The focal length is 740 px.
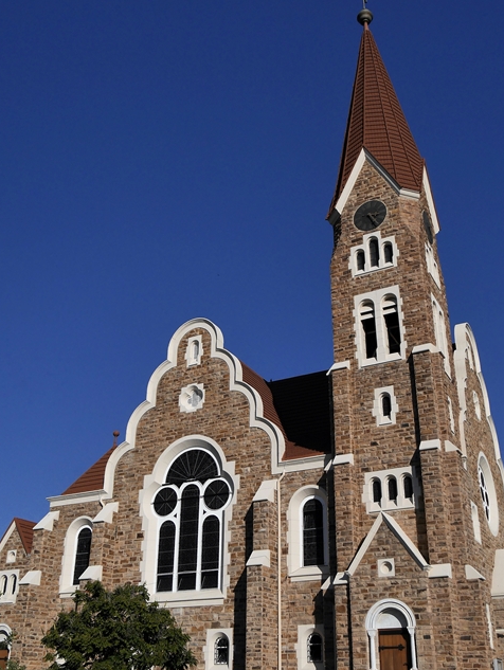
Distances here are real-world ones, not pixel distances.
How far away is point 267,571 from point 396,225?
44.8ft

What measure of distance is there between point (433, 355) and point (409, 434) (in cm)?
286

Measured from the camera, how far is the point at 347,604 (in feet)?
73.9

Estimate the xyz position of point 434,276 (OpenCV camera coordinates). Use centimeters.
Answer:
(734, -233, 2990)

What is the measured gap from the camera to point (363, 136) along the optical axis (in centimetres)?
3257

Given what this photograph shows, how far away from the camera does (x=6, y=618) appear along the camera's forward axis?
30870 mm

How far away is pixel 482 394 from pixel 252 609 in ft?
47.8

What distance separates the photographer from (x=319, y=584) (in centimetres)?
2429

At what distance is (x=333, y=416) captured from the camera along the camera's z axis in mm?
26176

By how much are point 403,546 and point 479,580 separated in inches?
92.9

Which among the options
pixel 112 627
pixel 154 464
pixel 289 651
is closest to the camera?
pixel 112 627

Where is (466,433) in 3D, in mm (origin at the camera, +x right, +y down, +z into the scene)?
(7894, 3629, 27174)

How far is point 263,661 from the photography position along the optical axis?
22864mm

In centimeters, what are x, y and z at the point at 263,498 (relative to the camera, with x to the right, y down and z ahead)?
(38, 563, 2551)

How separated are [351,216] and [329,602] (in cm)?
1487

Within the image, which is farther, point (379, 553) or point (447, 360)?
point (447, 360)

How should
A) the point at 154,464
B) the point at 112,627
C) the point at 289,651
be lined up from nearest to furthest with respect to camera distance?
the point at 112,627
the point at 289,651
the point at 154,464

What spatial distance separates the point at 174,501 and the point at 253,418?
462 centimetres

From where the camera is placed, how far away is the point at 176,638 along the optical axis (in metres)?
21.2

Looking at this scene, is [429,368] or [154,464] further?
[154,464]

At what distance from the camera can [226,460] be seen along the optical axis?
1105 inches

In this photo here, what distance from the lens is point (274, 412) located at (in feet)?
98.2

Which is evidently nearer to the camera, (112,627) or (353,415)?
(112,627)
